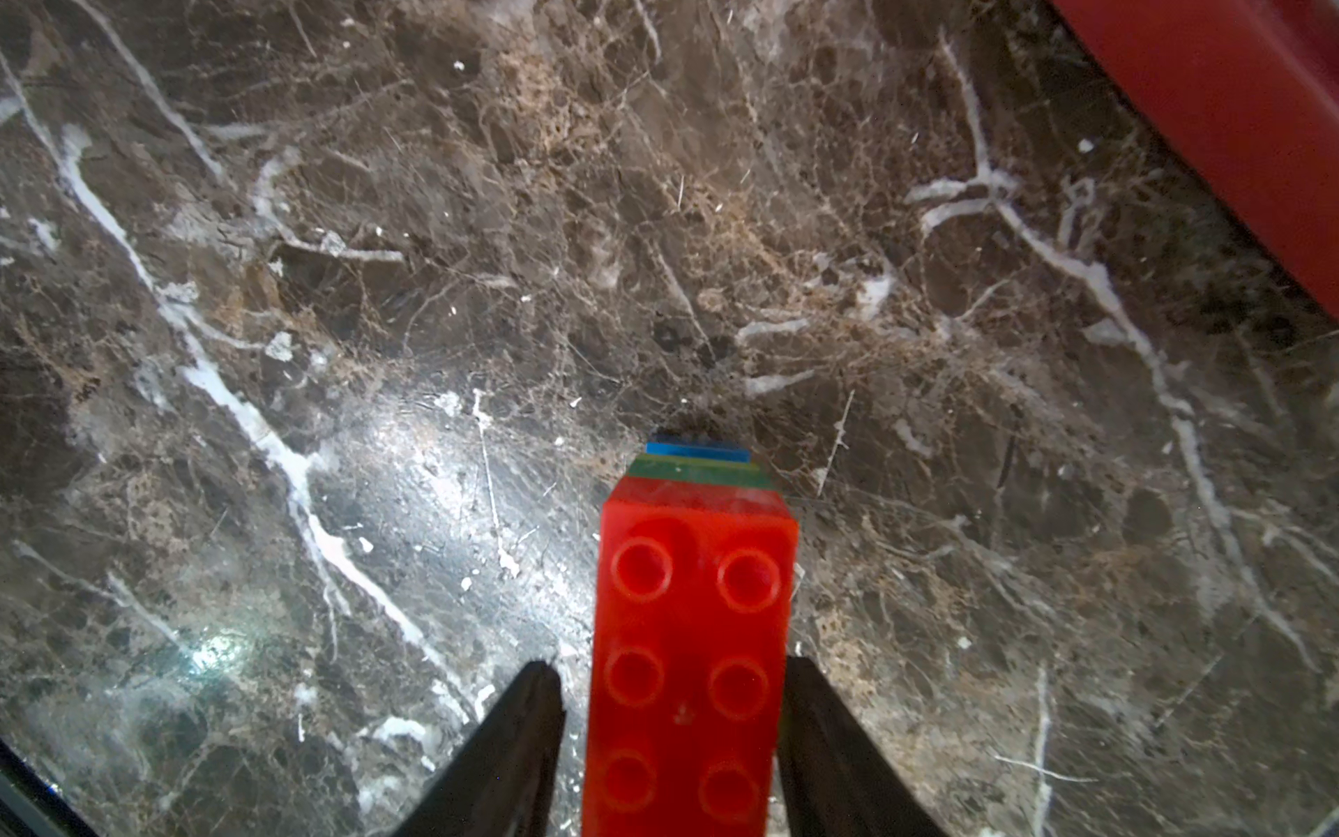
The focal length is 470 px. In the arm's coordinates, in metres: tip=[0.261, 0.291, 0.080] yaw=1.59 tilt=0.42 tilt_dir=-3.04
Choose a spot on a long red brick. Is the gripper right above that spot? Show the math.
Long red brick: at (689, 724)
Where the gripper would land: (670, 683)
Error right in the picture ≈ 0.004 m
Error up in the picture ≈ 0.007 m (as if seen from straight overhead; perspective puts the point's pixel below the landing spot)
Picture right, in the arm's axes = (cos(yaw), sin(yaw)) = (cos(1.59), sin(1.59)) = (-0.019, 1.000)
Picture up, in the arm's axes = (-sin(yaw), cos(yaw)) = (-1.000, -0.019)
Move = error right × picture right + error up × picture up = 0.004 × (-0.019, 1.000) + 0.007 × (-1.000, -0.019) = (-0.007, 0.004) m
Target = tip + move = (0.261, 0.291) + (-0.007, 0.004) = (0.254, 0.295) m
Length of the move = √((-0.007)² + 0.004²) = 0.008 m
Lined up (within 0.02 m)? 0.008 < 0.02, so yes
